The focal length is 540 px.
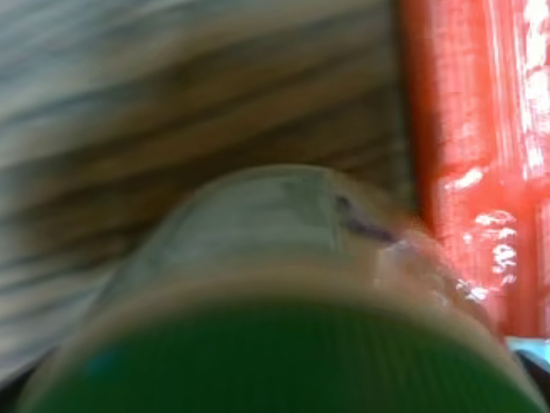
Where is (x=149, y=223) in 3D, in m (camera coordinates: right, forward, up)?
(-0.025, 0.111, -0.003)

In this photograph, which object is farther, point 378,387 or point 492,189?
point 492,189

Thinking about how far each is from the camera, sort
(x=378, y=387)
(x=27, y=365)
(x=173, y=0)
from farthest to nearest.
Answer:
(x=27, y=365) > (x=173, y=0) > (x=378, y=387)

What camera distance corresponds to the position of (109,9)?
97mm

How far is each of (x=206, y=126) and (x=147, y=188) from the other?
17 millimetres

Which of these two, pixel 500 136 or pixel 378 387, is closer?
pixel 378 387

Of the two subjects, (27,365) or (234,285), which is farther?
(27,365)

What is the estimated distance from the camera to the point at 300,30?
0.101m

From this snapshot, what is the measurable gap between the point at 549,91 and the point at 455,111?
0.059 ft

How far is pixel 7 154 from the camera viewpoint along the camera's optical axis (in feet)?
0.342

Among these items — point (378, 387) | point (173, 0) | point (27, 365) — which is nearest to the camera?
point (378, 387)

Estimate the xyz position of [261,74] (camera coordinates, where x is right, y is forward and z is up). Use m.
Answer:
(-0.002, 0.103, 0.025)

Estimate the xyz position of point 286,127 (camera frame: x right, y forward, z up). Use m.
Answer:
(0.002, 0.107, 0.016)

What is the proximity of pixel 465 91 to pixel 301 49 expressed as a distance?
0.032m

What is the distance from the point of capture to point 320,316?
0.062 m

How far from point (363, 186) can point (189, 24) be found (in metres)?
0.047

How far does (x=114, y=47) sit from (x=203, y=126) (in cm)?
2.2

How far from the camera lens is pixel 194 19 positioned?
0.325 ft

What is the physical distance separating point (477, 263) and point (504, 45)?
4.3cm

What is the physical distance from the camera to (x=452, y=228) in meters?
0.107

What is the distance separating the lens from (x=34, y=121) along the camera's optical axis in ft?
0.337

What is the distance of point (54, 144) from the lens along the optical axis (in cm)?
10.4

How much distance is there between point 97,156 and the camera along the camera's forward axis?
10.6 centimetres
